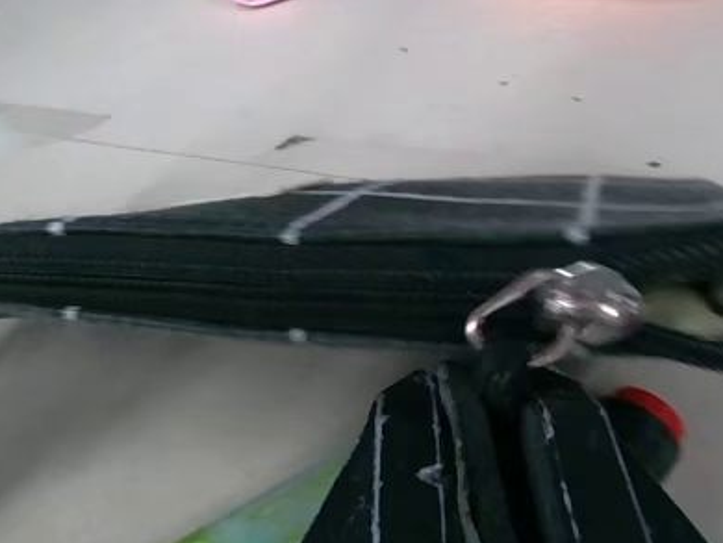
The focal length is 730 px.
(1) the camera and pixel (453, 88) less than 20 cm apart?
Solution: No.
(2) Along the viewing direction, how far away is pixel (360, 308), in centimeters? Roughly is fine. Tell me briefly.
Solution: The camera sees pixel (360, 308) at a depth of 9 cm.
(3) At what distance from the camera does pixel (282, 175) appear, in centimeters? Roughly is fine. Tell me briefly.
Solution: From where the picture was taken, pixel (282, 175) is about 26 cm away.
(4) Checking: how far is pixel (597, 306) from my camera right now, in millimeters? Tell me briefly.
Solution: Pixel (597, 306) lies at roughly 78 mm from the camera.
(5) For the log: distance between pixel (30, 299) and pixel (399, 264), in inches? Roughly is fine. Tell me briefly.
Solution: Pixel (30, 299) and pixel (399, 264) are 3 in apart.
